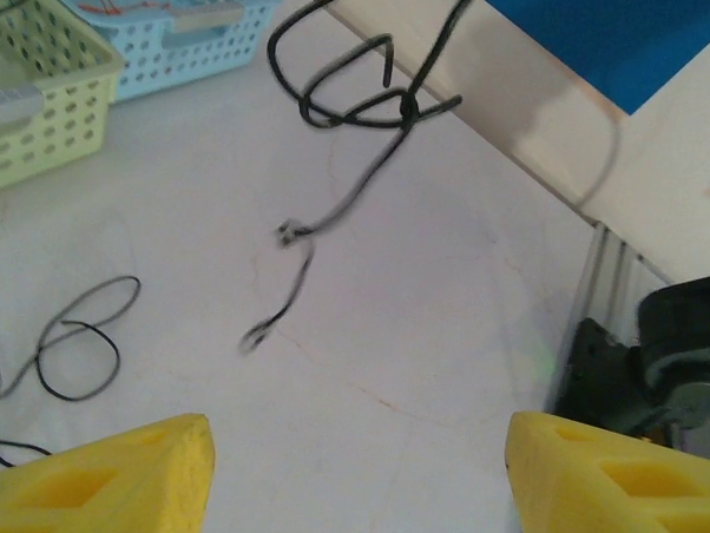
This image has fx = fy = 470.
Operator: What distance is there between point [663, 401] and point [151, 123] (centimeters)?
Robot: 45.7 centimeters
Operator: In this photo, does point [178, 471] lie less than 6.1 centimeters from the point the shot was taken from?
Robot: no
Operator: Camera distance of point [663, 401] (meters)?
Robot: 0.335 meters
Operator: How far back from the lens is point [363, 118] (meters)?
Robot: 0.534 meters
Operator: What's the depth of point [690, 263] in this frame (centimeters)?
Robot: 61.8 centimeters
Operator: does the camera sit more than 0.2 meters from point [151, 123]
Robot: yes
